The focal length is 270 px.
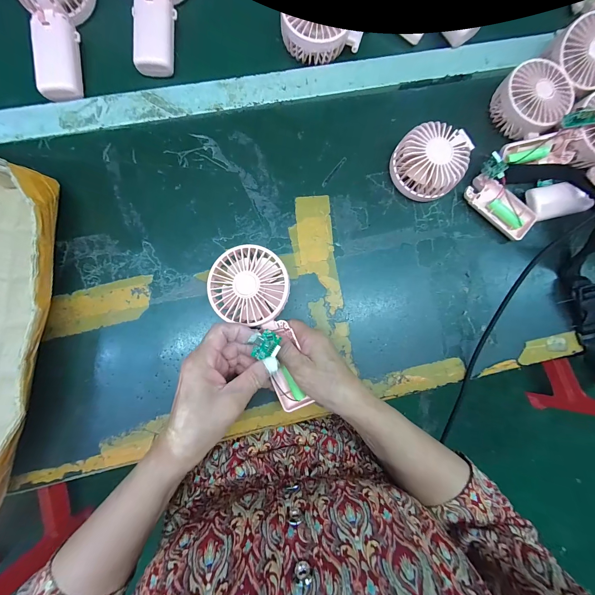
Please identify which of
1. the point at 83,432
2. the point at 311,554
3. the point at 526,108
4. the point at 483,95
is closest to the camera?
the point at 311,554

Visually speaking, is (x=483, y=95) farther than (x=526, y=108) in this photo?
Yes

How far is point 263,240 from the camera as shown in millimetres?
339

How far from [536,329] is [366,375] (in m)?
0.235

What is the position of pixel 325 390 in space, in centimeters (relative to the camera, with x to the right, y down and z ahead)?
(2.6, 8.6, 25.3)

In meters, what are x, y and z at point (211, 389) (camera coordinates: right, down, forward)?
(-0.072, 0.077, 0.226)

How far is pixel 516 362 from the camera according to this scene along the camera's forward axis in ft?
1.143

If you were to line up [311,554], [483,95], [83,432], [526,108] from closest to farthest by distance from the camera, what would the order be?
[311,554]
[83,432]
[526,108]
[483,95]

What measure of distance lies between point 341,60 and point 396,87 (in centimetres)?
8.2

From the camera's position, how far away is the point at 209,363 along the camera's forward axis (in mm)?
230

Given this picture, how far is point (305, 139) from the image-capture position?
35.6 centimetres

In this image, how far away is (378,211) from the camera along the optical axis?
0.356m

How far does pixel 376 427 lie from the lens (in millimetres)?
255

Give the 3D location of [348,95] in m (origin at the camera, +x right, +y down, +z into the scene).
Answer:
(0.069, -0.270, 0.364)

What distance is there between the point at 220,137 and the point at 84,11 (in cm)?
23.0

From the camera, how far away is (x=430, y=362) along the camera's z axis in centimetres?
33.9

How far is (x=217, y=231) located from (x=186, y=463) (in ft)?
0.807

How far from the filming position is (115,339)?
12.54 inches

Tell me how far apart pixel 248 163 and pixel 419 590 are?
42.2cm

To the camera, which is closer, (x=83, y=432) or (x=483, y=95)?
(x=83, y=432)

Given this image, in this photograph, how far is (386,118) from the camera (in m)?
0.371

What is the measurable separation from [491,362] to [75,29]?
65.9cm
